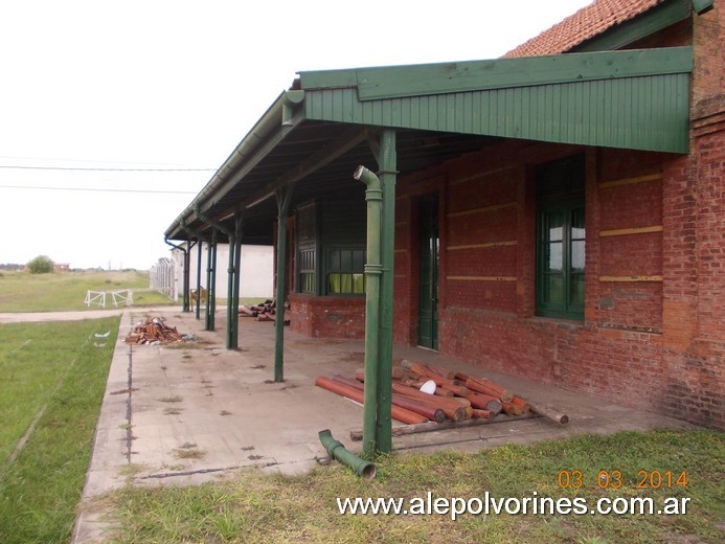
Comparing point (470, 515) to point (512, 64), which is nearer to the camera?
point (470, 515)

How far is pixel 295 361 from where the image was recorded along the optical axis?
10008 millimetres

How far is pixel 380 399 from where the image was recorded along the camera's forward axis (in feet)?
15.5

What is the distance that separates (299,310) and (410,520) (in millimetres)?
11078

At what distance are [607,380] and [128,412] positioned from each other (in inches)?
220

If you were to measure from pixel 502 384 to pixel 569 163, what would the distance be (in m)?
3.14

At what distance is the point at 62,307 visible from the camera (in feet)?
93.7

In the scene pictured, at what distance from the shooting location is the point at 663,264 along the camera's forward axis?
6.03 meters

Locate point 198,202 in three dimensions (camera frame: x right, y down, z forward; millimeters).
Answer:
(-3402, -1441, 11602)

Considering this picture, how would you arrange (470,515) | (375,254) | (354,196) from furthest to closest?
1. (354,196)
2. (375,254)
3. (470,515)

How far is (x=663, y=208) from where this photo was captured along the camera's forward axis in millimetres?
6035

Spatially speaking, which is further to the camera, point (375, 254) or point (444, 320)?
point (444, 320)

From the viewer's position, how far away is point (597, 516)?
11.9ft

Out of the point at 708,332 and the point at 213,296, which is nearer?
the point at 708,332

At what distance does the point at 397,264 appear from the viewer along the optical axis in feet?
40.0

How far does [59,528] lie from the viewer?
11.6ft

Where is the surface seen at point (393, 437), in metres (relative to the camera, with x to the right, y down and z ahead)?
(0.29, 1.56, 5.26)

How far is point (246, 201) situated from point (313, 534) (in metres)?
7.92

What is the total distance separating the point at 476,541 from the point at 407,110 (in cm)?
330

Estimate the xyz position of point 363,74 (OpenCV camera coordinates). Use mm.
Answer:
(9, -1611, 4574)

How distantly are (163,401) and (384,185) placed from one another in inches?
163

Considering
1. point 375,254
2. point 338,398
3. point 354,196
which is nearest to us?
point 375,254

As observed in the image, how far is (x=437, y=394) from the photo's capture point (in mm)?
6297
